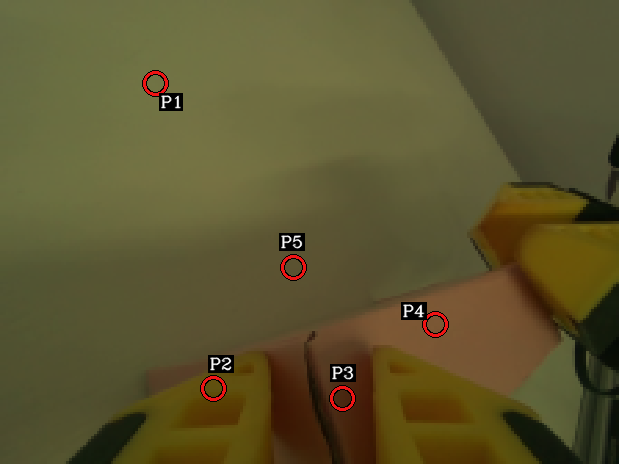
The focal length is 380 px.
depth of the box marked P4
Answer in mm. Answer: Roughly 109 millimeters.
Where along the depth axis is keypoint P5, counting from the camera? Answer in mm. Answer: Roughly 219 millimeters.
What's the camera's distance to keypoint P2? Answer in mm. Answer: Roughly 73 millimeters.
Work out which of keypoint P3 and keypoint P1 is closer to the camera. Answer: Keypoint P3.
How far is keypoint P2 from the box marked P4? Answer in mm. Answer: Roughly 66 millimeters.
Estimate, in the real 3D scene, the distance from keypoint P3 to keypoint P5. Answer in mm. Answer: Roughly 142 millimeters.
